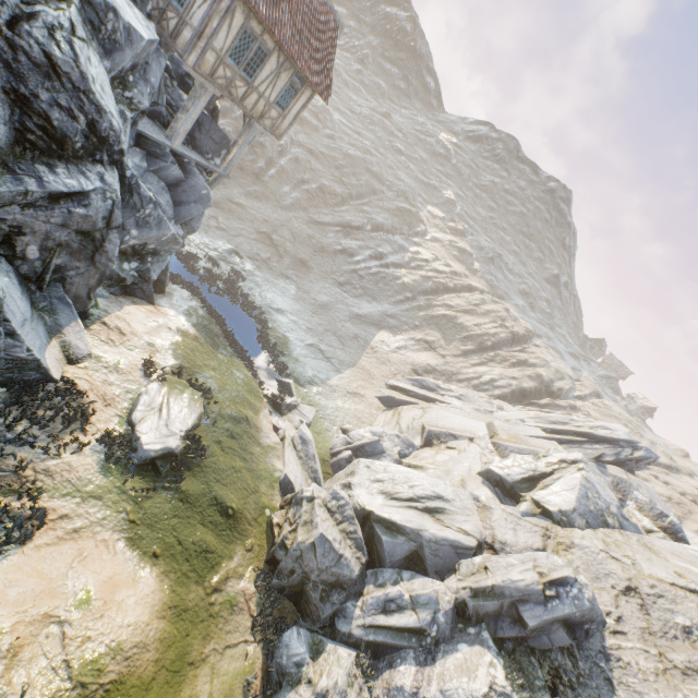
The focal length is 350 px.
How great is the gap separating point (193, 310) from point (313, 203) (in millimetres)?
26425

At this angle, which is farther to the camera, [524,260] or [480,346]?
[524,260]

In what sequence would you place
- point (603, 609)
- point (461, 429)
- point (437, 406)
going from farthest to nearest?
point (437, 406) → point (461, 429) → point (603, 609)

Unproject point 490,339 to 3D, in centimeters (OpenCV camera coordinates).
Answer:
(1630, -107, 4028)

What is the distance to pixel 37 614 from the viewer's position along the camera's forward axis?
630 centimetres

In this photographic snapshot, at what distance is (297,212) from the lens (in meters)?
38.0

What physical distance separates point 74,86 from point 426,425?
2179 centimetres

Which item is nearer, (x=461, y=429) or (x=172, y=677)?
(x=172, y=677)

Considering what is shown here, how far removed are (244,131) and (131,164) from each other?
6003 millimetres

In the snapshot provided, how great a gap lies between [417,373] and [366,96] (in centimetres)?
7455

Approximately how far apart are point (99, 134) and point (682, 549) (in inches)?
994

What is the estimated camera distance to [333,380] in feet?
81.9

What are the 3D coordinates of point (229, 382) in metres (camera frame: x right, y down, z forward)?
(-5.58, 1.55, 16.30)

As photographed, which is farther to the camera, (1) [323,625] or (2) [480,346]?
(2) [480,346]

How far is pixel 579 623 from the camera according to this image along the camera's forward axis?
1066 centimetres

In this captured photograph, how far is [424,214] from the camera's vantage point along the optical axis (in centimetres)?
5703

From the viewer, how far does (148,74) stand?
12.8m

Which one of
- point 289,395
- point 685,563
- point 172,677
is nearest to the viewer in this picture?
point 172,677

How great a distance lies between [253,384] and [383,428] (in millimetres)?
8974

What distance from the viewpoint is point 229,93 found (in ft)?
48.5

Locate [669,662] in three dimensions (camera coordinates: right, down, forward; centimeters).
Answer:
(911, 893, 994)

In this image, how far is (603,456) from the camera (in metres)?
20.4

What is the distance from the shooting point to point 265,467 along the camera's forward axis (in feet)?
47.4
